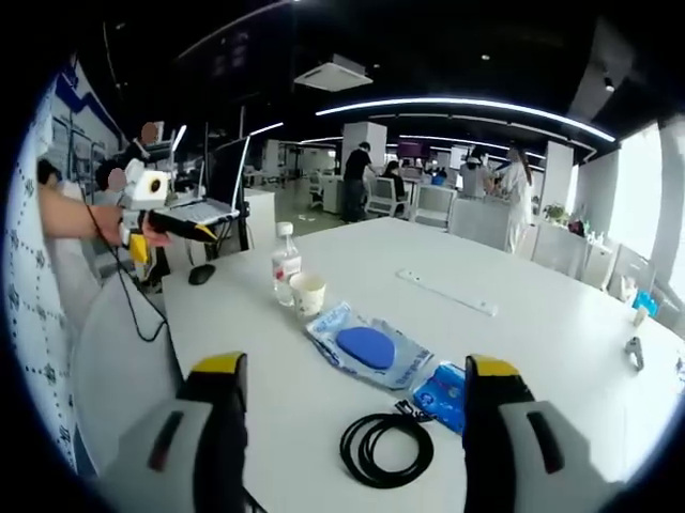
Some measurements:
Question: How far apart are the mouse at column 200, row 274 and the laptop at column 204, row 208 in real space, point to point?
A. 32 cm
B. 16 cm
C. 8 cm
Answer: A

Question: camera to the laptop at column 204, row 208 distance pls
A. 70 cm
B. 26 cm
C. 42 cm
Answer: A

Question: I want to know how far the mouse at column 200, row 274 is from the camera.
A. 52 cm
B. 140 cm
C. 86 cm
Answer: A

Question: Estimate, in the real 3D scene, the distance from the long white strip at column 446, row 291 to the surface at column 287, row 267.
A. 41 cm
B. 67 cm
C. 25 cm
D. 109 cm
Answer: A

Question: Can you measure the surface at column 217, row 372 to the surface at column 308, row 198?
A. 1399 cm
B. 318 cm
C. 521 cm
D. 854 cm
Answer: C

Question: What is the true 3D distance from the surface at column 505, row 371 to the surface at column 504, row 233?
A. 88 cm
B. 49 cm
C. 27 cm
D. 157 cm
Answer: D

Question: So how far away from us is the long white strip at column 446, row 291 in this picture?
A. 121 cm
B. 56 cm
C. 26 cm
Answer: B

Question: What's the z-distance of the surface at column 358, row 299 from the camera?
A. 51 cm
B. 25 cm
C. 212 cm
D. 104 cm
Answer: A

